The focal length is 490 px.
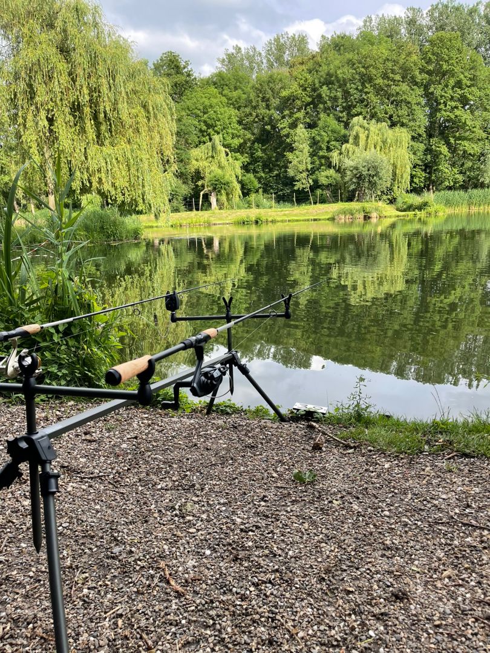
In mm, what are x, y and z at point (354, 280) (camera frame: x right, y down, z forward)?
(2815, -1193, 12586)

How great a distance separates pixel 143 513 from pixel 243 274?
11.3 metres

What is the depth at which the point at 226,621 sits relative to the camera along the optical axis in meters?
2.01

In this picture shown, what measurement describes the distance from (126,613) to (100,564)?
1.19 feet

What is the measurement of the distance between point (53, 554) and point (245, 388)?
4.13m

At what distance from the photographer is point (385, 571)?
7.49 feet

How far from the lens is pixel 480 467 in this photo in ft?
10.8

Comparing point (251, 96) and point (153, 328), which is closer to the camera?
point (153, 328)

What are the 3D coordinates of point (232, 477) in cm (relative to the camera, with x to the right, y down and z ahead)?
(-8, 99, 320)

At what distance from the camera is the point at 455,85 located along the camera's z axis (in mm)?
51156

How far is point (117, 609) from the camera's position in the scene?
6.84ft

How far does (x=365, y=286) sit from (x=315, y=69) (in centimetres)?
5340

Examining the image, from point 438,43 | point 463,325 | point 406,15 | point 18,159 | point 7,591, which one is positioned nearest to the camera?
point 7,591

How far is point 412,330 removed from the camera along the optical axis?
7.98 meters

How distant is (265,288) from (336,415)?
302 inches

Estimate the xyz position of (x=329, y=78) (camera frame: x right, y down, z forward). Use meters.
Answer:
(9.38, -27.40, 53.88)

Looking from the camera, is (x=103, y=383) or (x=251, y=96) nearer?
(x=103, y=383)

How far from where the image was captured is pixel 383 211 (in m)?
39.1

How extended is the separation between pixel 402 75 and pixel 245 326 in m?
54.4

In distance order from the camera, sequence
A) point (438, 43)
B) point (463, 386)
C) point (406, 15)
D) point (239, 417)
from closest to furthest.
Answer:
point (239, 417) < point (463, 386) < point (438, 43) < point (406, 15)

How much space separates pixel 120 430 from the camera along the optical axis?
3.91 metres

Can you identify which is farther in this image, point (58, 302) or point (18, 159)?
point (18, 159)

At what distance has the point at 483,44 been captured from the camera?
2309 inches
